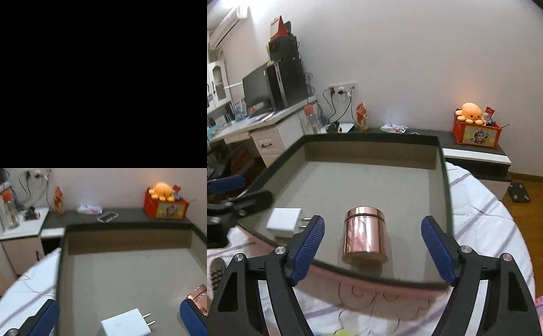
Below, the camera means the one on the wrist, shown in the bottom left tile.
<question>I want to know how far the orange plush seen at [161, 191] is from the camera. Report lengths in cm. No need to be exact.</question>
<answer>Around 99 centimeters</answer>
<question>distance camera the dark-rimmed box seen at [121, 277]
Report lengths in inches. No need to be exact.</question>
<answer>Around 10 inches</answer>
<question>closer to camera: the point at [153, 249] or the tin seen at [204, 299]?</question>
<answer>The tin seen at [204, 299]</answer>
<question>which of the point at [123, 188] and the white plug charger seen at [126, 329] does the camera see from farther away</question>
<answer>The point at [123, 188]</answer>
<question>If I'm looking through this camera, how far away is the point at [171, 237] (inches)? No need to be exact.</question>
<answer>Around 12 inches</answer>
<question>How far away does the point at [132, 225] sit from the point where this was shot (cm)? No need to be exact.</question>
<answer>Around 29 centimeters</answer>
